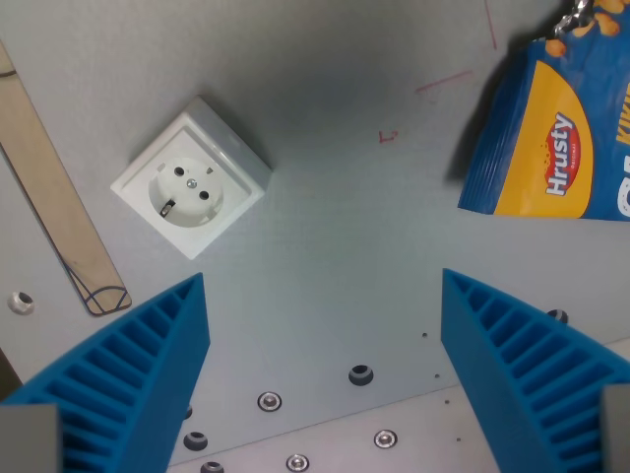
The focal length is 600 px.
Find the distance between the blue snack bag at (554, 133) and the camera. Answer: 316 millimeters
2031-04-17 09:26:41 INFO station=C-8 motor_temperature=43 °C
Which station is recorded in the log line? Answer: The recorded station is C-8.
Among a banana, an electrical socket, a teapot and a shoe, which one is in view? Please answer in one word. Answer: Socket
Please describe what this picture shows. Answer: The picture shows a grey work surface viewed between two blue gripper fingers, with a white electrical socket, a wooden strip and a blue and yellow snack bag lying on it.
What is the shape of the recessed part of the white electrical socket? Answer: Round
Camera-wise, the spot at (34, 152) or the spot at (580, 43), which is closer? Answer: the spot at (580, 43)
